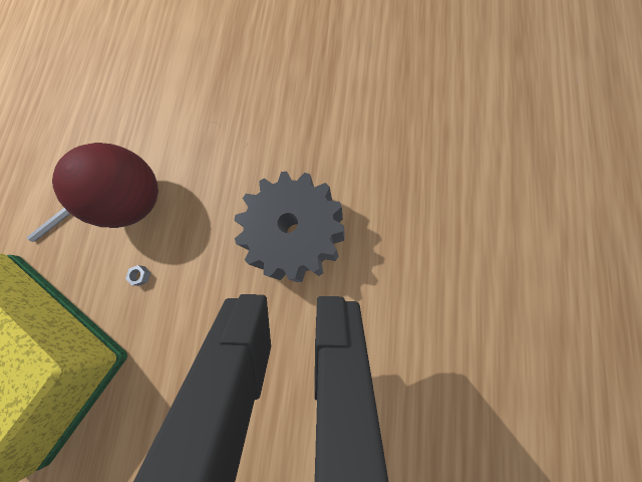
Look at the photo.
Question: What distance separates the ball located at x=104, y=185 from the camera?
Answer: 12 cm

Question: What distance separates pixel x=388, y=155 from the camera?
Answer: 15 cm

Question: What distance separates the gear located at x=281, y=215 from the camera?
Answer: 13 cm

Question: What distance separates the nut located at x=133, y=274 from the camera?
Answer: 15 cm

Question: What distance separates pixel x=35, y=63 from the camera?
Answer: 20 cm

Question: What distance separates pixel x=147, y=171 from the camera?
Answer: 14 cm

